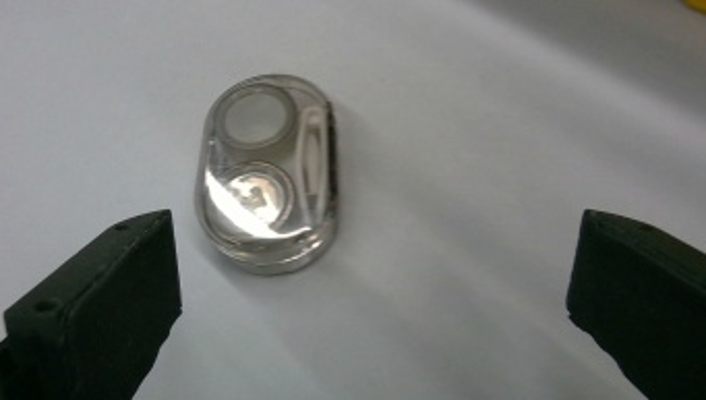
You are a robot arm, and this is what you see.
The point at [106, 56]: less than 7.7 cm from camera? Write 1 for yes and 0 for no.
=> 0
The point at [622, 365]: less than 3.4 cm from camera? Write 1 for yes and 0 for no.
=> 0
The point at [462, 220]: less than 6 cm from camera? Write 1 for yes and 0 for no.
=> 0
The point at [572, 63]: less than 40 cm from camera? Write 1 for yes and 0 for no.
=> 1
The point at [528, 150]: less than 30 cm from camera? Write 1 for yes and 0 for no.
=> 1
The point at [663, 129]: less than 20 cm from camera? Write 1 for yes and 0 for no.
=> 1
